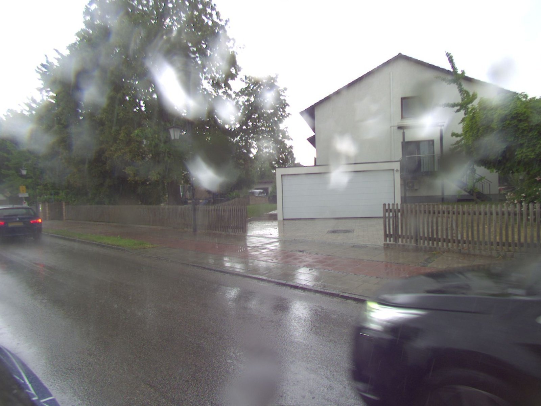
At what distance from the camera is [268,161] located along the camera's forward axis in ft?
72.7

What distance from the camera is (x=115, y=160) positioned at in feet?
58.0

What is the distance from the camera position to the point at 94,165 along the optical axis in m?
20.3

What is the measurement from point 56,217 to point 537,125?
2986 cm

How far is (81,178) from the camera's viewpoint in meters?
20.3

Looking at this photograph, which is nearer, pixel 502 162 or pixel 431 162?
pixel 502 162

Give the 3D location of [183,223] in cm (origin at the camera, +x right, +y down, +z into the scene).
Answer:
(-378, 85, 1491)

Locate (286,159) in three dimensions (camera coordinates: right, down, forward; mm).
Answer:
(948, -2483, 19674)

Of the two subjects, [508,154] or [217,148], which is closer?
[508,154]

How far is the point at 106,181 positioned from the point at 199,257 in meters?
15.0

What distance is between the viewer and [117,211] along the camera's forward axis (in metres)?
19.3

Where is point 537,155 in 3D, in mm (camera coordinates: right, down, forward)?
(7502, -1286, 9092)

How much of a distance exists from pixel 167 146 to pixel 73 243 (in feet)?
21.8

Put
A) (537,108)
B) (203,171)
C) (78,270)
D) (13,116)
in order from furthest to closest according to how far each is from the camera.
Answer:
(13,116)
(203,171)
(537,108)
(78,270)

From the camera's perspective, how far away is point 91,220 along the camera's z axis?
71.8 ft

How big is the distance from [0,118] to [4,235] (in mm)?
37412

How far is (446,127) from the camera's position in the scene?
66.8 feet

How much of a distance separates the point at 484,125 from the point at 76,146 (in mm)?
20850

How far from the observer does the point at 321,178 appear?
16580 mm

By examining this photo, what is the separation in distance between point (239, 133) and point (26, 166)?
2517cm

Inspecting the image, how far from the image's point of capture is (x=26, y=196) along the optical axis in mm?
31429

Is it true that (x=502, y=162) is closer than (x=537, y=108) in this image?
No

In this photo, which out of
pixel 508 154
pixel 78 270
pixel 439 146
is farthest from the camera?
pixel 439 146
